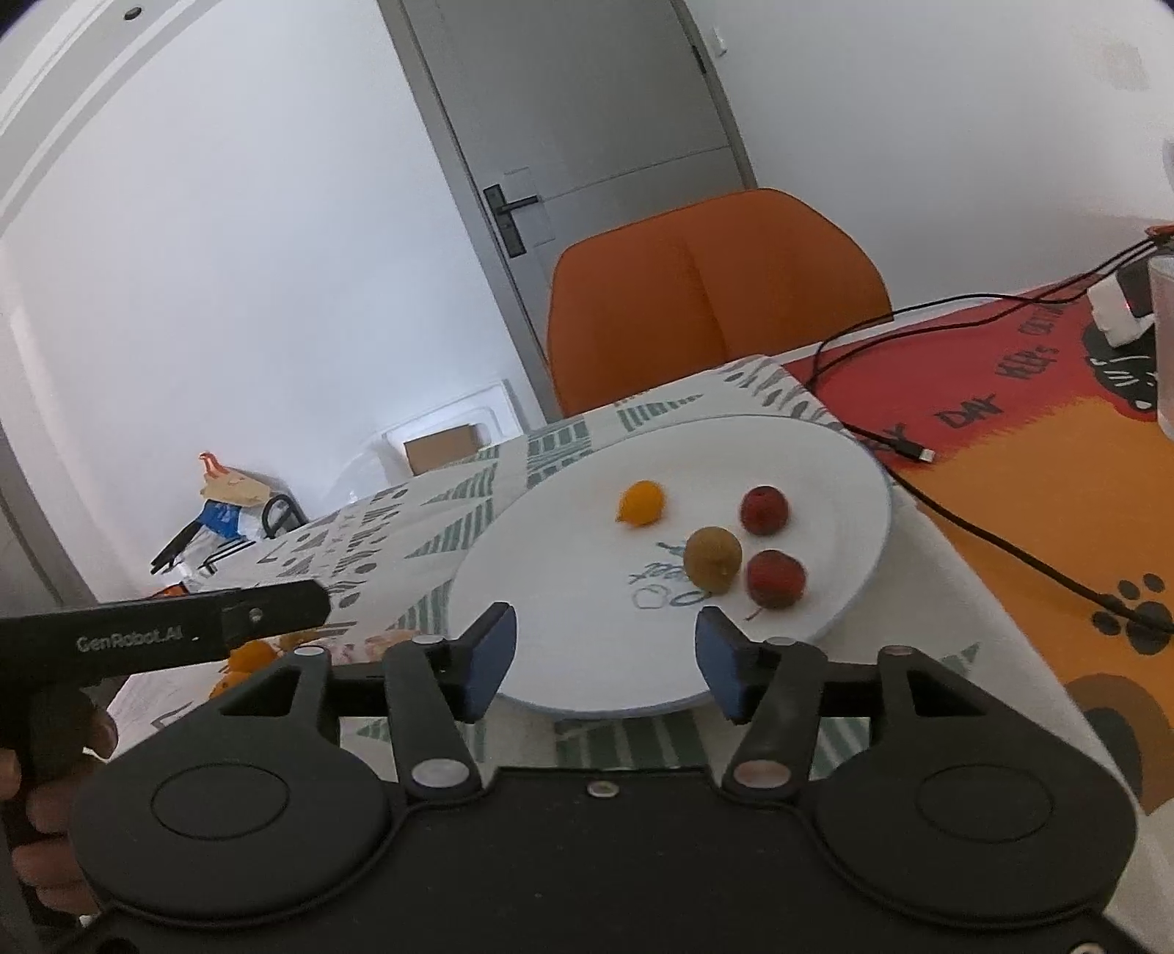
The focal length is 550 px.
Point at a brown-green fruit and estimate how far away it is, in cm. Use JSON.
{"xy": [712, 560], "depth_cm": 23.2}
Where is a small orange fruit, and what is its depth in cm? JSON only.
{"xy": [640, 503], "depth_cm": 29.7}
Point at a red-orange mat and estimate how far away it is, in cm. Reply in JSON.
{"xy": [1043, 441], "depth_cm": 24.4}
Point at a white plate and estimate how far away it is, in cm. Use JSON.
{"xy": [558, 580], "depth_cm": 28.1}
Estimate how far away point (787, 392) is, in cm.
37.2
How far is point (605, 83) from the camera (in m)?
1.33
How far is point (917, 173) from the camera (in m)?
0.74
